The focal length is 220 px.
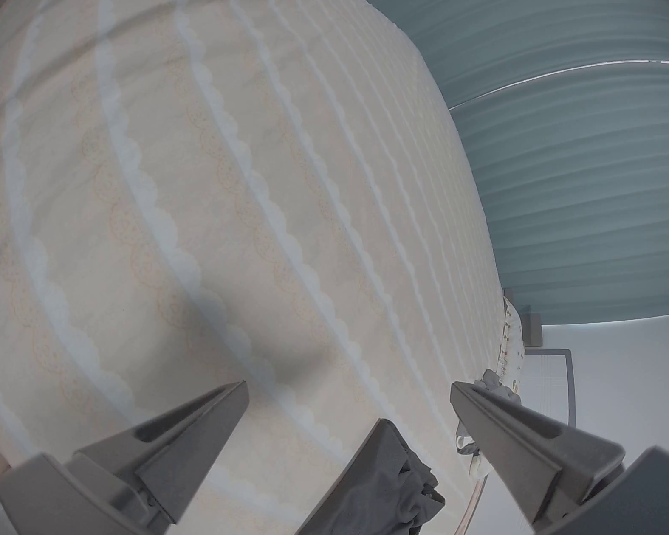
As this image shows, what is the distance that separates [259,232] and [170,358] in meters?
0.104

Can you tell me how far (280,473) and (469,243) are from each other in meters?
0.705

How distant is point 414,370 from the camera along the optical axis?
0.938ft

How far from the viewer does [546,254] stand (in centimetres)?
109.6

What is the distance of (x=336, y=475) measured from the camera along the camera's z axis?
16.8 cm

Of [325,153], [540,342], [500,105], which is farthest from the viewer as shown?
[540,342]

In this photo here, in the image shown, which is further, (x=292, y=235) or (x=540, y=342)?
(x=540, y=342)

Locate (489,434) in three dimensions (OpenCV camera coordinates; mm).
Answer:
(54, 58, 53)

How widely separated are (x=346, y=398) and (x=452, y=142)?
3.058ft

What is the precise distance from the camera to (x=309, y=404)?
165 mm

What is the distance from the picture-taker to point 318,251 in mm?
196

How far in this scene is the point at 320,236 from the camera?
0.200 m

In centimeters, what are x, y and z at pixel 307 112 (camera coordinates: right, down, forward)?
(-3.0, -16.5, 20.8)

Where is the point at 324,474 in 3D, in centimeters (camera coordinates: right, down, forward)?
(-1.3, 19.6, 15.9)

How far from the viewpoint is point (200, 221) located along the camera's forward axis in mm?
131

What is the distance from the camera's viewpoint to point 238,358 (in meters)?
0.135

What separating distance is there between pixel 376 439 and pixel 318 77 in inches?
17.07

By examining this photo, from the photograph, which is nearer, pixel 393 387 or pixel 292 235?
pixel 292 235

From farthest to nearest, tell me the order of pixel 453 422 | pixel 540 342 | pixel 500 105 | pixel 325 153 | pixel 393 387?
pixel 540 342, pixel 500 105, pixel 453 422, pixel 393 387, pixel 325 153

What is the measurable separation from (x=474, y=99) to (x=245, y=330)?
158.2 cm

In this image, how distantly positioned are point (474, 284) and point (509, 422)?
665 mm

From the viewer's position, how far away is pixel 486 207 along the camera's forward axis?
1.237 m
